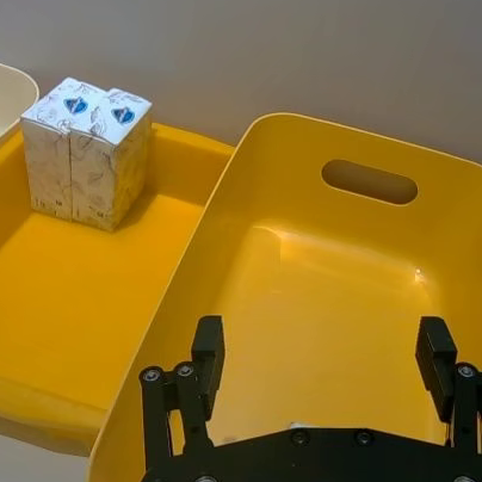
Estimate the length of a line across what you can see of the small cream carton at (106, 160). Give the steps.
Physical size: about 11.3 cm
Edge pixels: (99, 227), (115, 89)
Size in the image = sqrt((115 - 99)^2 + (227 - 89)^2) = 139 px
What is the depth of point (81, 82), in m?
0.36
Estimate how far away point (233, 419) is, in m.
0.32
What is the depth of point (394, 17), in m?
0.30
